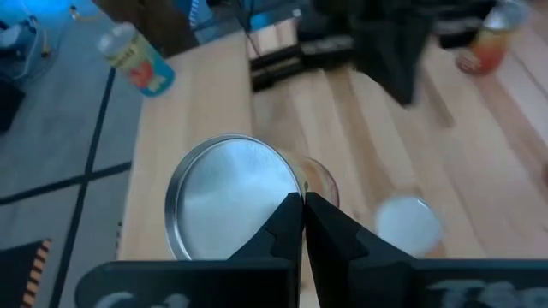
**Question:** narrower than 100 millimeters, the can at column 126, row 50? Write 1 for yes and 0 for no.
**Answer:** 1

